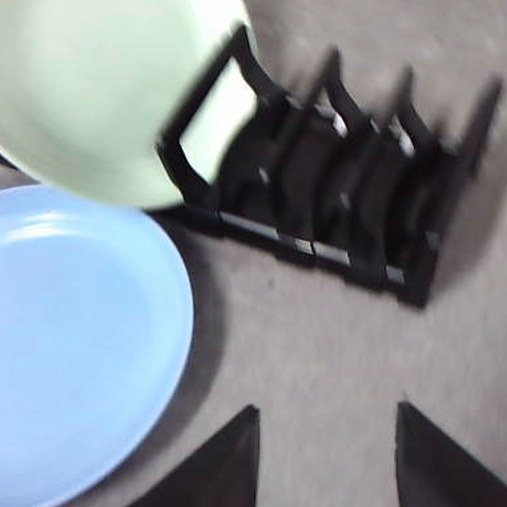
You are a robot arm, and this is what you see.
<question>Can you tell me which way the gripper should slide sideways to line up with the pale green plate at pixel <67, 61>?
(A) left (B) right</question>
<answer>A</answer>
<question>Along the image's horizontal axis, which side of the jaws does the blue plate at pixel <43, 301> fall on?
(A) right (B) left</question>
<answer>B</answer>
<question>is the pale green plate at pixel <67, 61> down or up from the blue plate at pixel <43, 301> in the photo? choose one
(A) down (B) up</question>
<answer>B</answer>
